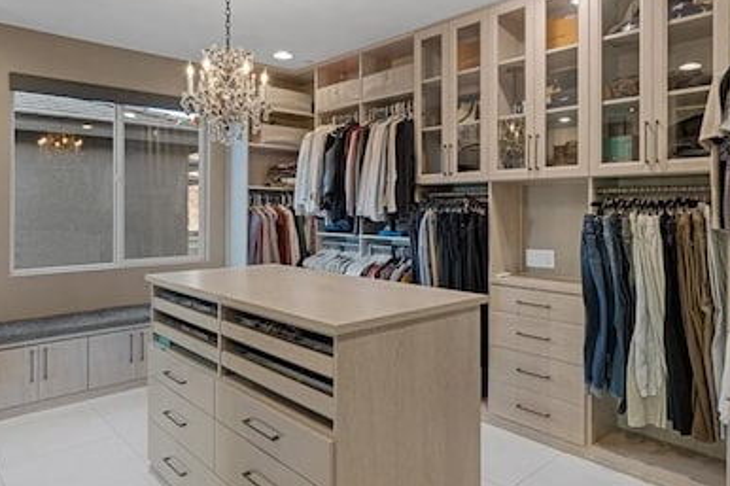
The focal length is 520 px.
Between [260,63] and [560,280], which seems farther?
[260,63]

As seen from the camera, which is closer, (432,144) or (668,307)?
(668,307)

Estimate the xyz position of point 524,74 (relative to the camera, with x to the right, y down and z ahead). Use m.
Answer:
(1.00, -1.05, 3.14)

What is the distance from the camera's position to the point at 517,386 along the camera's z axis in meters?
3.21

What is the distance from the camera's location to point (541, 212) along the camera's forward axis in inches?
137

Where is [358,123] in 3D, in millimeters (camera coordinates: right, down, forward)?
(-43, -998, 4275)

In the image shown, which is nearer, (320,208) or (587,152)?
(587,152)

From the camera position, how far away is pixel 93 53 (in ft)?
13.5

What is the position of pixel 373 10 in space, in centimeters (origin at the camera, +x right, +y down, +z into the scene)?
(6, -154, 335)

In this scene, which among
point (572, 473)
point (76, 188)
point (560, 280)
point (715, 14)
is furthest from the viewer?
point (76, 188)

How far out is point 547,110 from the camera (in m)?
3.01

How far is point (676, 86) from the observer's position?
2.51 metres

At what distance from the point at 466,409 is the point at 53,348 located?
300 cm

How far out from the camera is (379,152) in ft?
12.8

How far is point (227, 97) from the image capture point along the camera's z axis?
8.90ft

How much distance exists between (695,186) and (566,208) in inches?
30.9

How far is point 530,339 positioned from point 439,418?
142 cm

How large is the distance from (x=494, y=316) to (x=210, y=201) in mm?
2928

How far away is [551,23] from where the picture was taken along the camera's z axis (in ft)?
9.74

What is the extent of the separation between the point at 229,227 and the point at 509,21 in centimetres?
310

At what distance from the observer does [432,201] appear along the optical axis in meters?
3.87

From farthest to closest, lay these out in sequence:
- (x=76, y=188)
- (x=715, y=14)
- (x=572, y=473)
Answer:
(x=76, y=188), (x=572, y=473), (x=715, y=14)

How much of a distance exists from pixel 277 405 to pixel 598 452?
6.39ft
